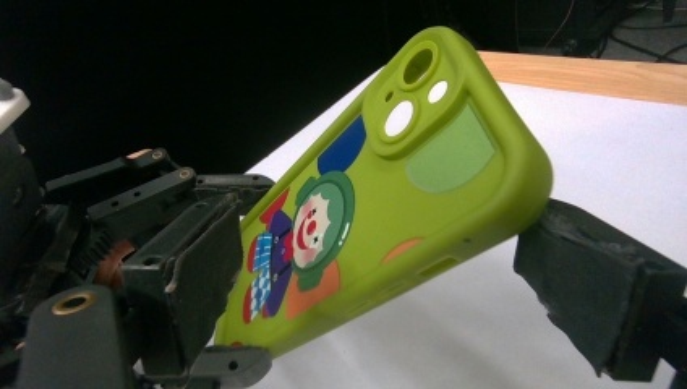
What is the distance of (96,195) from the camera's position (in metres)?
0.168

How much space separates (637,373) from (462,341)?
19.3cm

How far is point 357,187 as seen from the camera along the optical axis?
0.394 feet

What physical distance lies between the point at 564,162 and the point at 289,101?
983 mm

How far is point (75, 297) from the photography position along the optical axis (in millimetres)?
65

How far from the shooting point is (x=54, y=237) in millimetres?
141

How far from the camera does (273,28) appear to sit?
1.060 metres

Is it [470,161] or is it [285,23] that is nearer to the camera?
[470,161]

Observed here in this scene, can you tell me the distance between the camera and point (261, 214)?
0.572ft

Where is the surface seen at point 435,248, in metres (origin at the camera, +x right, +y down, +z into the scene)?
(0.023, 0.014, 0.086)

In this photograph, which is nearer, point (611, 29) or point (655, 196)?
point (655, 196)

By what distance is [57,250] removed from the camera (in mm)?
140

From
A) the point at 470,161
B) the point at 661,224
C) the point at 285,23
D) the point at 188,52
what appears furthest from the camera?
the point at 285,23

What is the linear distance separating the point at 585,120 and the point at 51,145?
102.7 cm

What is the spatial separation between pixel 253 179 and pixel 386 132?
0.091 m

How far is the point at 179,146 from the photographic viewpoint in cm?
98.3

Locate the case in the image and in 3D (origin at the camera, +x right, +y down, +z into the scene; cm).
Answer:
(381, 201), at (1.2, 0.3, 10.7)

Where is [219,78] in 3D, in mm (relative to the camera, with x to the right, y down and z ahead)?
(-350, -326, 997)
